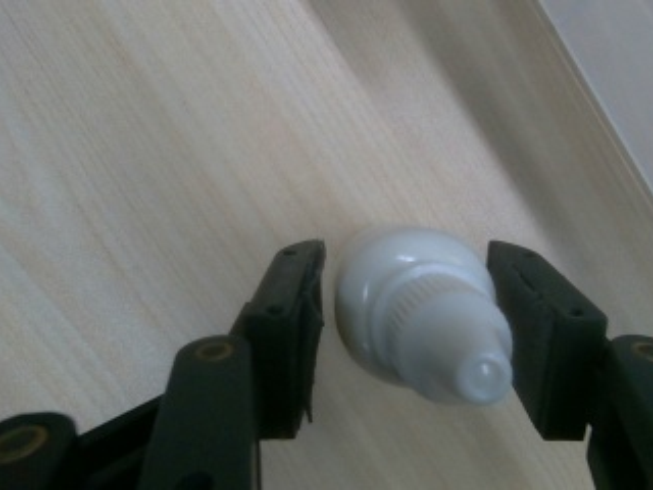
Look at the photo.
How far does the wooden table at (x=84, y=154) lie from the point of view of this shot? No need to be exact.
It's 0.13 metres away.
From where this photo was taken, how far away is point (x=596, y=131)? No need to be exact.
Around 0.13 metres.
What's the depth of point (x=7, y=278) in this frame? No need to be exact.
Estimated at 0.13 metres.
Give me the range from the camera to point (x=629, y=125). No need to be exact.
Point (x=629, y=125) sits about 0.13 metres away.
How far back from the lens is point (x=411, y=433)? No need to be exact.
I'd estimate 0.13 metres.
what is distance of point (x=64, y=141) to the camera
No need to be exact.
The camera is 0.13 metres from point (x=64, y=141).
How far off is point (x=417, y=92) from whoever took this picture? No need to be exact.
The depth is 0.12 metres.
Please report the distance between the lens and point (x=19, y=233). No need to be exact.
Looks like 0.13 metres.
